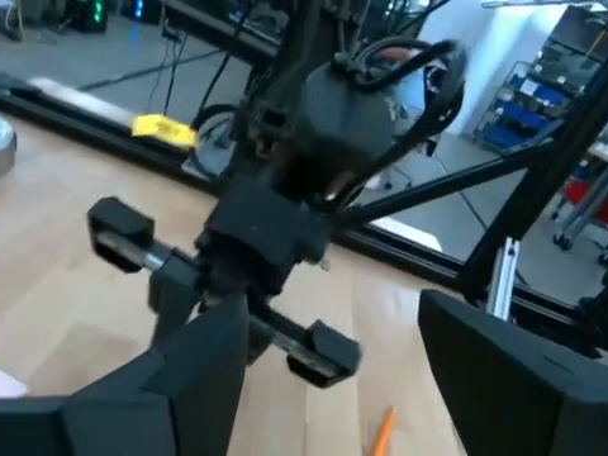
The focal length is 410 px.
### How far forward must the end effector still travel before its fingertips come level with the orange pencil?
1: 151 mm 2: 225 mm 3: 101 mm
1: 151 mm

### how much sideways and how much vertical for the gripper to target the orange pencil
1: 61 mm left; 206 mm down 2: 61 mm left; 206 mm up 3: 61 mm right; 206 mm down 4: 61 mm right; 206 mm up
3: 61 mm right; 206 mm down

